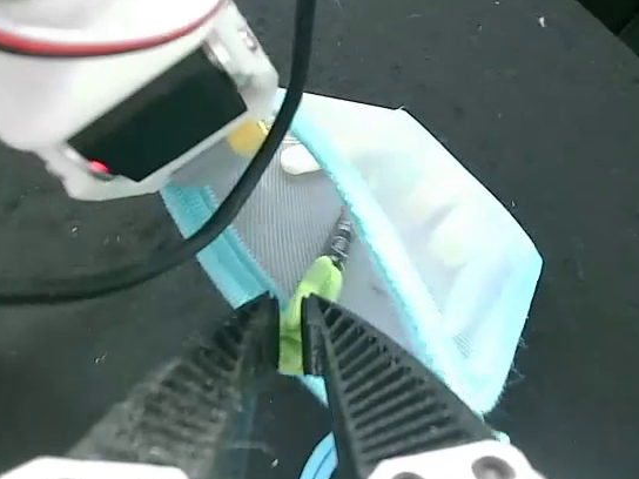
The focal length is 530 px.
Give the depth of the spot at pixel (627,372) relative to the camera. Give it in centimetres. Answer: 29.2
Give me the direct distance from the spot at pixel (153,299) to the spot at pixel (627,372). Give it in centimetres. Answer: 25.3
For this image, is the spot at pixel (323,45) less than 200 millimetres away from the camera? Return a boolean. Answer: false
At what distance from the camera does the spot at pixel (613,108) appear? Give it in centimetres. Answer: 36.8
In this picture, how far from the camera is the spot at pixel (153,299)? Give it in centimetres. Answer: 26.0
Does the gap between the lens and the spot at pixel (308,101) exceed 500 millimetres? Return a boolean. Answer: false
